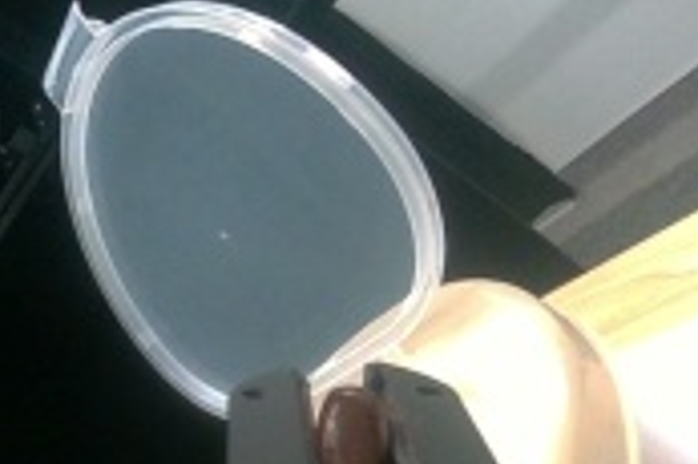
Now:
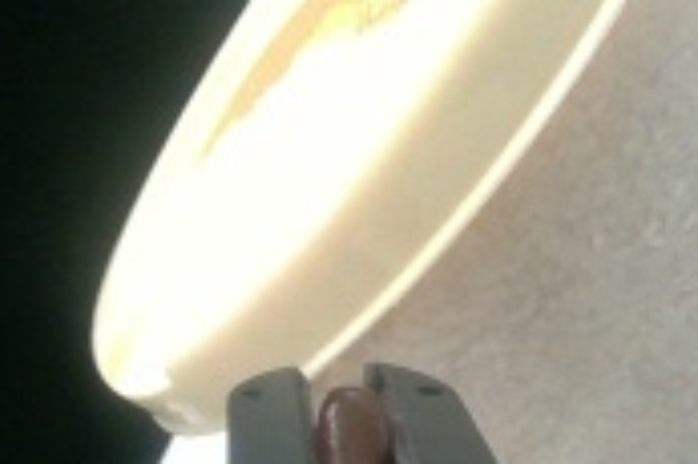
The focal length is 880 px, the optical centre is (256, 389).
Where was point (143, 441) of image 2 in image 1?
out of view
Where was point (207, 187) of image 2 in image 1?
out of view
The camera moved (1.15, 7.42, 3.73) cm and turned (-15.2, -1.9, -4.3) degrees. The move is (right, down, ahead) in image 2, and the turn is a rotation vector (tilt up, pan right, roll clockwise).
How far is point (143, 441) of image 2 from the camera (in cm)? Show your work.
Same point in image 1: out of view, so can't triangulate
Estimated depth ≈ 132.7 cm
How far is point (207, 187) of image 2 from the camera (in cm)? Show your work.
Same point in image 1: out of view, so can't triangulate
Estimated depth ≈ 26.3 cm
